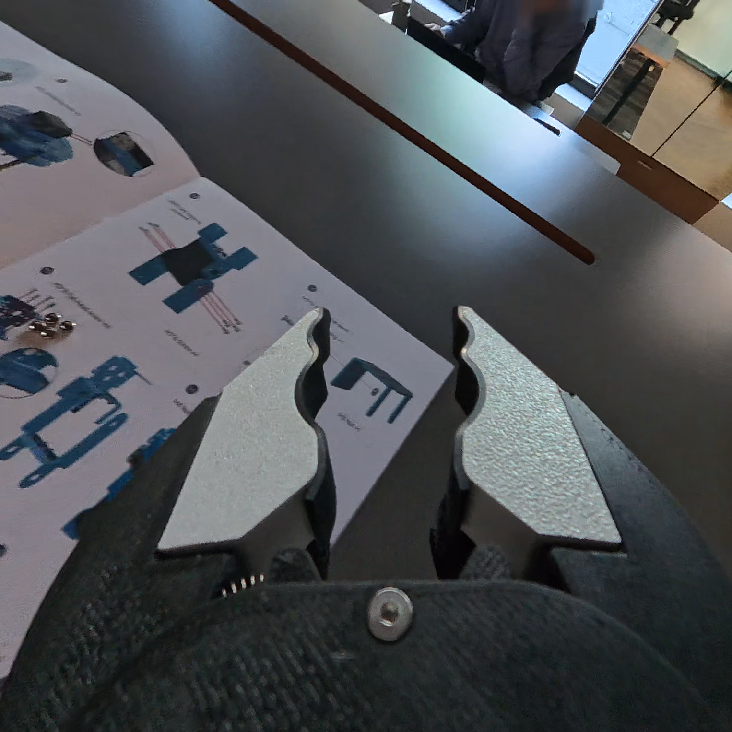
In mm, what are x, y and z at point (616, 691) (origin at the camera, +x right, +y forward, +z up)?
(29, 43, -36)

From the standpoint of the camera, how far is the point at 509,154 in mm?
368

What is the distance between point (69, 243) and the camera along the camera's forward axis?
21.8 cm

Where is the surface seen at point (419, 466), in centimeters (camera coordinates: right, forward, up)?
(3.0, 20.6, -5.2)

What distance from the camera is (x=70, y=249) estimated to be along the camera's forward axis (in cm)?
21.6

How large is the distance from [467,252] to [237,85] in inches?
9.24

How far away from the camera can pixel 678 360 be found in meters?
0.29

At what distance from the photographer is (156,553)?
6.6 cm

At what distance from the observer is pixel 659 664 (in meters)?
0.04

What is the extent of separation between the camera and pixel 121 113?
0.25 meters

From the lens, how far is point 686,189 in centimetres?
212.3

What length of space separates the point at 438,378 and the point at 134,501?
181mm

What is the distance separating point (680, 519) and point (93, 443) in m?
0.21

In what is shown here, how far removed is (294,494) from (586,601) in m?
0.05

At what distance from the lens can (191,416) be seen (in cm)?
9.1

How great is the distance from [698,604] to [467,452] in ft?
0.13

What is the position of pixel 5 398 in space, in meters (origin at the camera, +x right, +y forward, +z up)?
(-0.153, 0.180, -0.012)

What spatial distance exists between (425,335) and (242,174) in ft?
0.56
